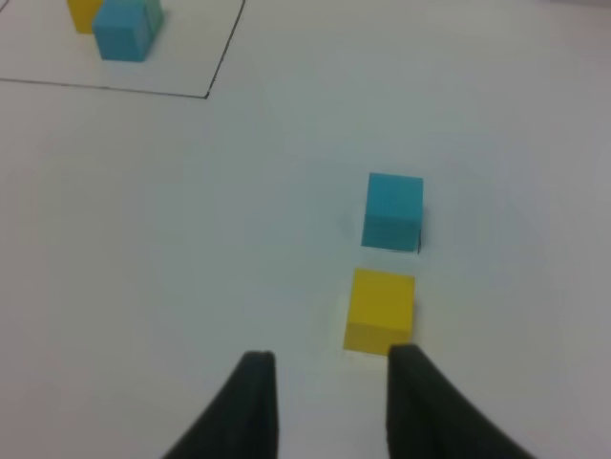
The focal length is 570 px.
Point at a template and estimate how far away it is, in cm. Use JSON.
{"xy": [181, 72], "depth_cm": 58.2}
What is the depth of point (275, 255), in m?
0.44
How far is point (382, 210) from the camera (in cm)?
41.1
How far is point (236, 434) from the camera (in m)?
0.09
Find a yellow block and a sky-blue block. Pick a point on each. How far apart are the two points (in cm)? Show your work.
Yellow block: pixel (381, 310), depth ~ 36.4 cm
Sky-blue block: pixel (391, 211), depth ~ 41.1 cm
Difference across the image ~ 6.5 cm
Depth difference = 41.1 - 36.4 = 4.7 cm
Straight-line distance = sqrt(difference across the image**2 + depth difference**2) = sqrt(6.5**2 + 4.7**2) = 8.0 cm
